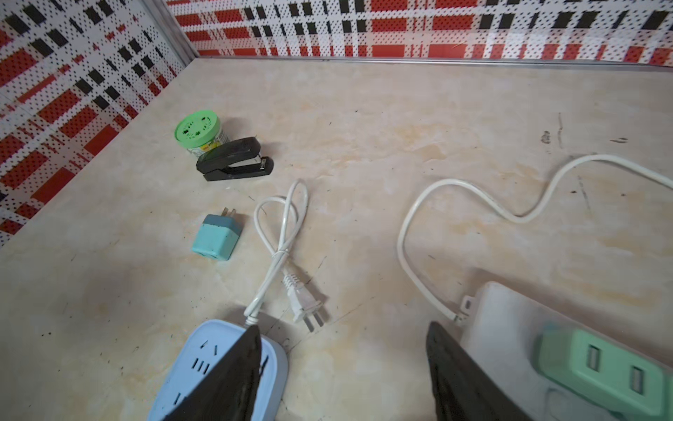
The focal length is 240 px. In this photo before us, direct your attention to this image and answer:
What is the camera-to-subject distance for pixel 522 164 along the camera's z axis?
291 mm

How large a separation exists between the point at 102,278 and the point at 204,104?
0.333 m

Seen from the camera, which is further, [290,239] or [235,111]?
[235,111]

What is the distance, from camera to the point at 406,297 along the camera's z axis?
23.6cm

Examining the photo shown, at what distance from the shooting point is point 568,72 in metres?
0.359

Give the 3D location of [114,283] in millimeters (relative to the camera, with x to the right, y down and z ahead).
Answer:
(-289, 93, 300)

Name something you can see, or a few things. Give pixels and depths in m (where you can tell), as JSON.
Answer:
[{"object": "teal charger plug", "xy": [216, 237], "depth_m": 0.278}, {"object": "blue power strip", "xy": [190, 367], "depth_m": 0.208}, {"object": "white cord plug", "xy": [304, 304]}, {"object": "long white power strip", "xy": [498, 316], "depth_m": 0.190}]

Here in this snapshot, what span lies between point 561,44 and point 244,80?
58.6 centimetres

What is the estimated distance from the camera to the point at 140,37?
0.540 m

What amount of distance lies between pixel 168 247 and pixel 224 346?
0.176 m

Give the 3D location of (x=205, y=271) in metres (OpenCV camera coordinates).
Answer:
(-0.165, 0.076, 0.288)

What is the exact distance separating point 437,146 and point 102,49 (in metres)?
0.684

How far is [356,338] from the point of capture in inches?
8.88

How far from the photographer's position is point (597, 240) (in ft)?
0.766

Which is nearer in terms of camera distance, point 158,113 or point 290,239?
point 290,239

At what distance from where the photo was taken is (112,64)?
503 millimetres

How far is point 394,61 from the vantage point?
48.3 cm

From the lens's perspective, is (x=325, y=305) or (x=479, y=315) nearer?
(x=479, y=315)
